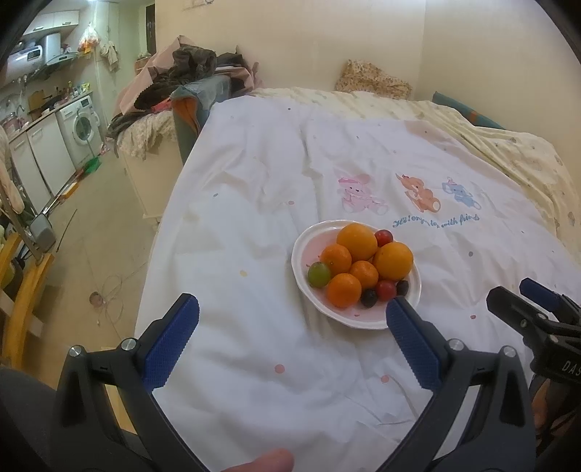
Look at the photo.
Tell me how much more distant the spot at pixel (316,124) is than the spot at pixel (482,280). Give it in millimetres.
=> Approx. 372 millimetres.
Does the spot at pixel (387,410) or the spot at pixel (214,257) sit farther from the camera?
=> The spot at pixel (214,257).
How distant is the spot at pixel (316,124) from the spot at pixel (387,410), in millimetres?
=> Approx. 734 millimetres.
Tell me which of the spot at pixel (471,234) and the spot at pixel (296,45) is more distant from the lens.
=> The spot at pixel (296,45).
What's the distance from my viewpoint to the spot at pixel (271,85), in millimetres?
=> Approx. 1280 millimetres.
